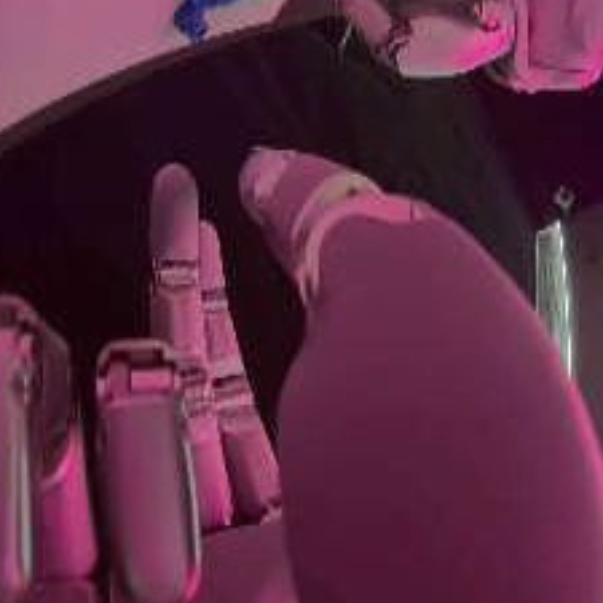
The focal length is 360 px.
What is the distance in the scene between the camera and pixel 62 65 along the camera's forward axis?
0.550ft

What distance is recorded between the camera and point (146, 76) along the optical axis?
0.26 meters

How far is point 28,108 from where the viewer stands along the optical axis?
16.8 cm

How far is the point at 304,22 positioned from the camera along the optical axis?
0.47 metres

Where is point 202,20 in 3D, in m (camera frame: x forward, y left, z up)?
(0.222, 0.070, 0.161)

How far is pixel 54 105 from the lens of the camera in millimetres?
190

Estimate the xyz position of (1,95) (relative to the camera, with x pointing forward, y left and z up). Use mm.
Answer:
(139, 159, 89)

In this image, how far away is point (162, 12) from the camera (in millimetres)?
206

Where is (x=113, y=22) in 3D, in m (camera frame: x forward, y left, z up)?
(0.177, 0.113, 0.136)

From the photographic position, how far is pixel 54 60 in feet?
0.52

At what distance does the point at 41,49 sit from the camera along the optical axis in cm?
14.3

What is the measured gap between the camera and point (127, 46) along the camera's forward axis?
207mm
